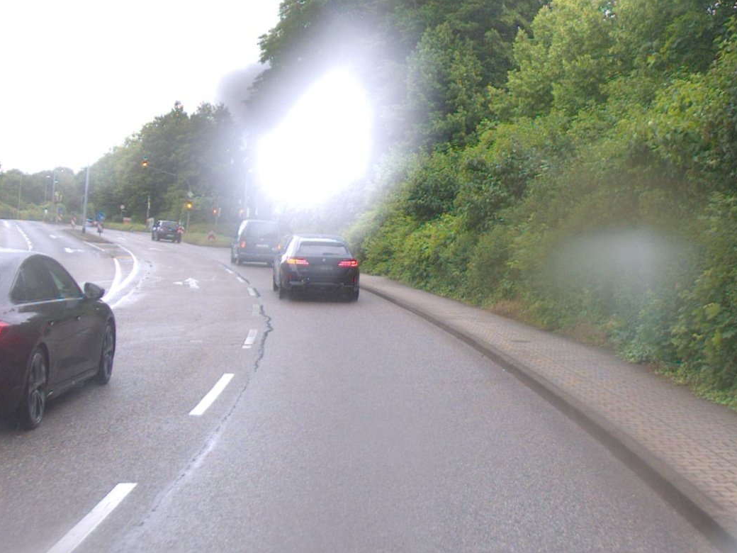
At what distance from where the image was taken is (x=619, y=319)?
54.7 ft

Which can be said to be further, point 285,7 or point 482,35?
point 285,7

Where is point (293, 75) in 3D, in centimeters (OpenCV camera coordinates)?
(-387, -986, 5926)

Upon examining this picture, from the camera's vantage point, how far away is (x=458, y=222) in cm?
2843

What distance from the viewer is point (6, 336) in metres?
8.39

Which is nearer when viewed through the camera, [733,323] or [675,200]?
[733,323]

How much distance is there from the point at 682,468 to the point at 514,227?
17.4m

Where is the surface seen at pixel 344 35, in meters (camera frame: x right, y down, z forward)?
(-1.18, -11.58, 57.72)

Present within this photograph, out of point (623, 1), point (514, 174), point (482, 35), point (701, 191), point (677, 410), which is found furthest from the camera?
point (482, 35)

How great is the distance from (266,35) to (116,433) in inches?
2133

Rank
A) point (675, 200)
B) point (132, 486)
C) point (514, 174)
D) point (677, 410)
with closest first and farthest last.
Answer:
point (132, 486), point (677, 410), point (675, 200), point (514, 174)

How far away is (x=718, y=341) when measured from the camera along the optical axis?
11362 mm

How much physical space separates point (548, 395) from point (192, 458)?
460 centimetres

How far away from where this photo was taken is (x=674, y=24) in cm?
2322

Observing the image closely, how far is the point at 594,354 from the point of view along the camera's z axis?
1512 centimetres

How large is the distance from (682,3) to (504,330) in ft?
37.9

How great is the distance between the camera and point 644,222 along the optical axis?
1622cm

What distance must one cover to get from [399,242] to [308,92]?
21.5 m

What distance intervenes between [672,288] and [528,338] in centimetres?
465

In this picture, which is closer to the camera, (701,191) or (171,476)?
(171,476)

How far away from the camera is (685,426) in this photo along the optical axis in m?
9.25

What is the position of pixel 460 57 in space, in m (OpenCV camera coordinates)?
(4.07, -9.17, 50.00)

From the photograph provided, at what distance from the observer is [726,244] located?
37.9 feet
